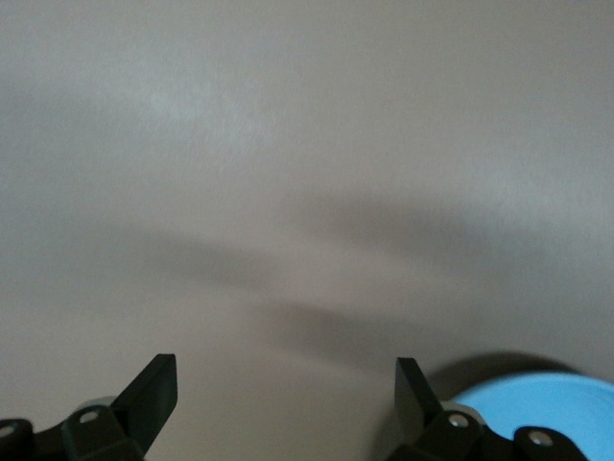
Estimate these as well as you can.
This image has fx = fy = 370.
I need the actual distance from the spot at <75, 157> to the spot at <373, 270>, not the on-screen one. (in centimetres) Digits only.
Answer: 22
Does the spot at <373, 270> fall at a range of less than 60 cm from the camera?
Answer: Yes.
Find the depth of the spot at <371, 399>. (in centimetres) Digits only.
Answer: 28
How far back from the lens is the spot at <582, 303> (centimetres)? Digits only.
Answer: 26
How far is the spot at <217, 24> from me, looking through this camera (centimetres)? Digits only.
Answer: 23
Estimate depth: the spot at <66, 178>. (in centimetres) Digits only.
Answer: 25
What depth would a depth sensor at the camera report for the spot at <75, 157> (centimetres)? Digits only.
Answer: 25
